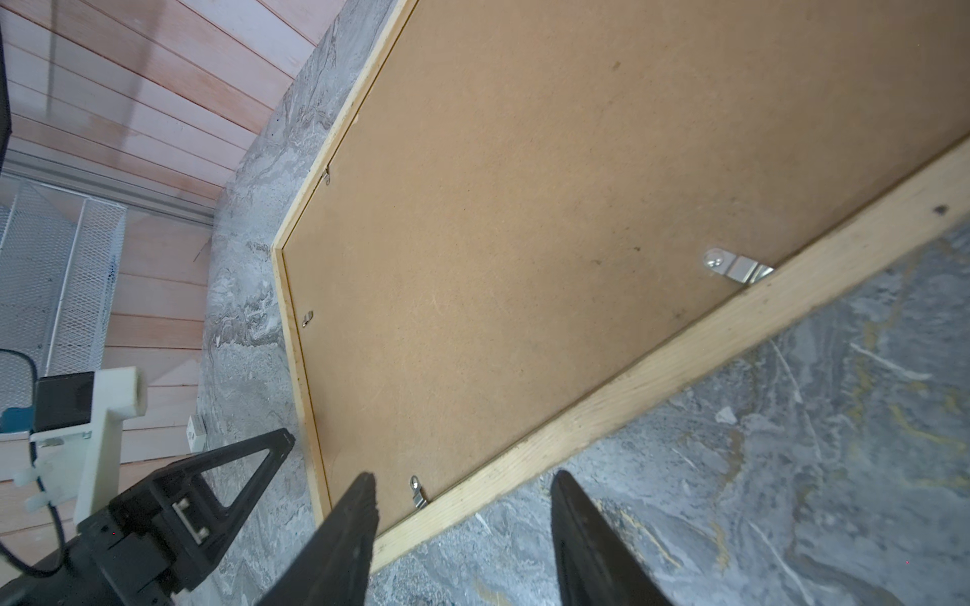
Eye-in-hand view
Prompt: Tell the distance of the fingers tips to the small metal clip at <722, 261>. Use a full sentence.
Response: The gap from the gripper tips to the small metal clip at <722, 261> is around 4.6 in.

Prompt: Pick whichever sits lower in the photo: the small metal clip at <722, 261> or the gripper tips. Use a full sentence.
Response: In the photo, the gripper tips appear lower than the small metal clip at <722, 261>.

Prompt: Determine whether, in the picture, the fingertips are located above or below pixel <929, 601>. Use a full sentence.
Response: In the picture, the fingertips are above pixel <929, 601>.

